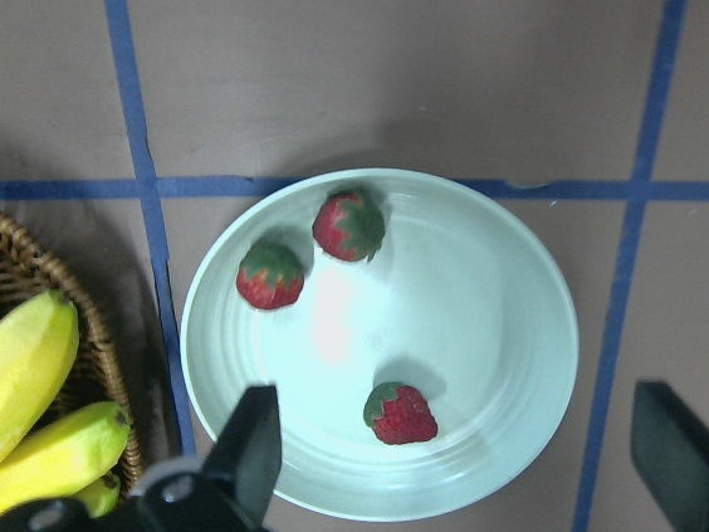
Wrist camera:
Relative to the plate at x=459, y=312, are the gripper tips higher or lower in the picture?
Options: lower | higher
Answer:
lower
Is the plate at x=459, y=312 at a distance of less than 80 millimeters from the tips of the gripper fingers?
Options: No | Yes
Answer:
No
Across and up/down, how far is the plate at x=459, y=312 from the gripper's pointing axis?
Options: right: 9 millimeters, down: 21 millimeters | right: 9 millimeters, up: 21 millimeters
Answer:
right: 9 millimeters, down: 21 millimeters
